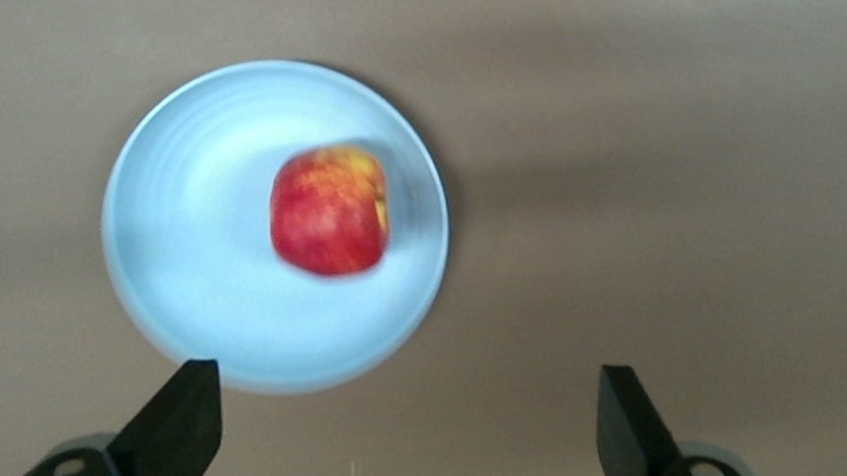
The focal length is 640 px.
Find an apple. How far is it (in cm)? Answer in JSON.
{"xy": [330, 228], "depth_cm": 33.3}
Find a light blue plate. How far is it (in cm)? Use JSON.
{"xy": [201, 277], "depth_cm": 39.9}
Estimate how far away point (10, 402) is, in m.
0.412
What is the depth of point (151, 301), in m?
0.387
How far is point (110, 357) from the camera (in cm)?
41.2
